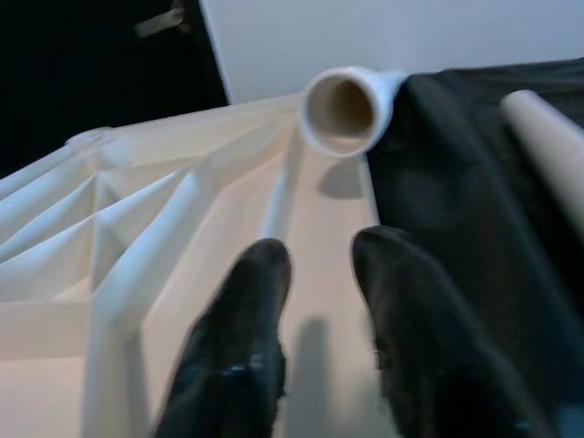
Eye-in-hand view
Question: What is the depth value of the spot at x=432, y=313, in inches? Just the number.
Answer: 2.4

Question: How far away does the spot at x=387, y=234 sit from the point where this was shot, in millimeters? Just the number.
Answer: 89

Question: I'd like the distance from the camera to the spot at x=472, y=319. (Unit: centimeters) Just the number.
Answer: 6.1

